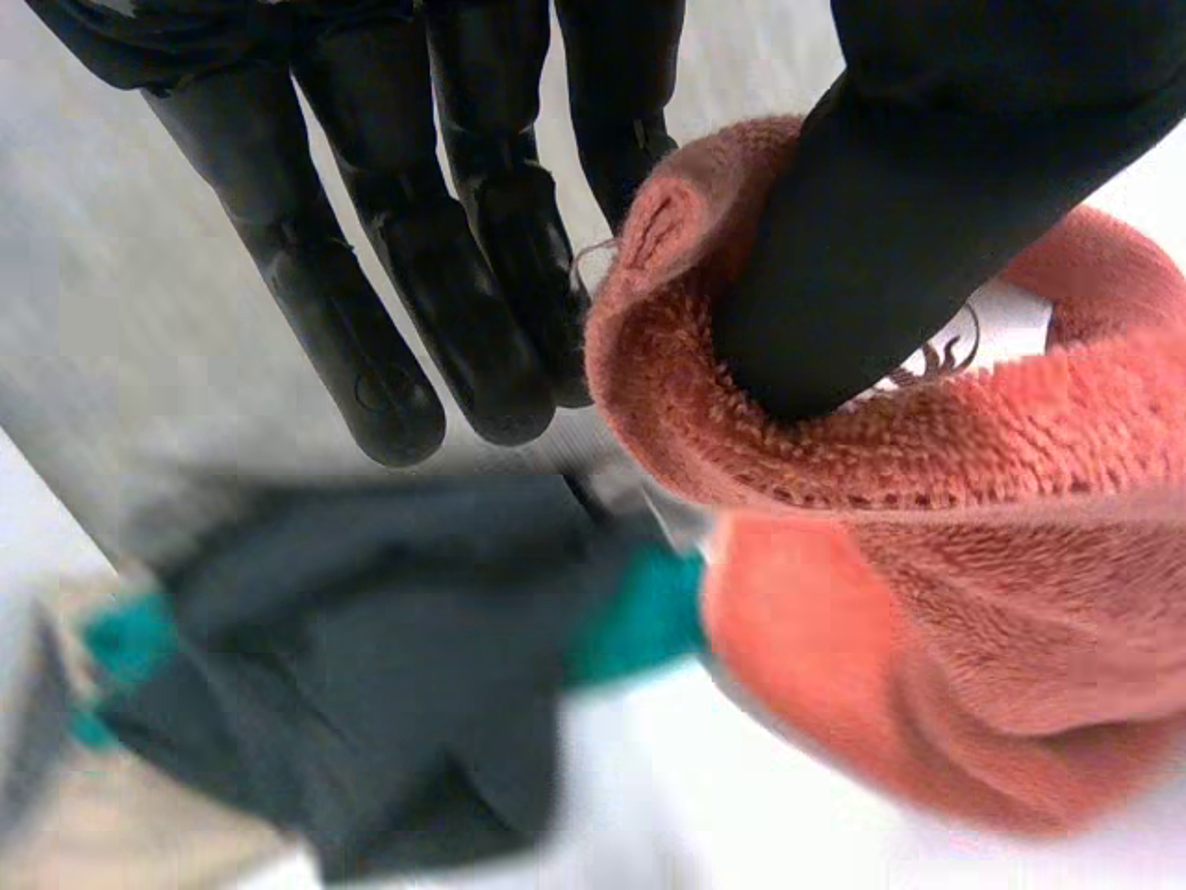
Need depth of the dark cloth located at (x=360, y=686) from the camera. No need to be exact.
12 inches
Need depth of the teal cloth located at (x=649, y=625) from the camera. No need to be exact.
14 inches
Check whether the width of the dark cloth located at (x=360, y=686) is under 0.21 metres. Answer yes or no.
Yes
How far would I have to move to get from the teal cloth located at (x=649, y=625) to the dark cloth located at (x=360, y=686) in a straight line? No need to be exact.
5 inches
